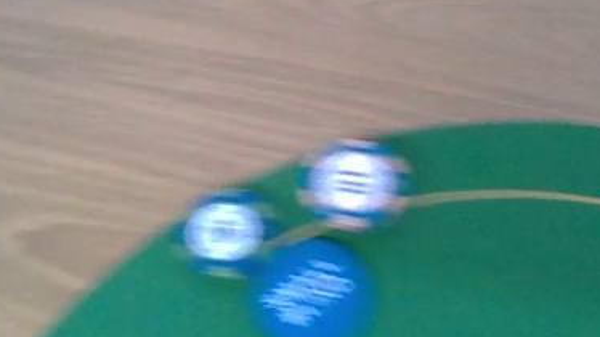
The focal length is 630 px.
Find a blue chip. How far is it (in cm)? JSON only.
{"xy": [312, 299], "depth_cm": 25.8}
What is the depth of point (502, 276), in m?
0.253
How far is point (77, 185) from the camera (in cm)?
31.2
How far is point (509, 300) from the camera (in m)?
0.248
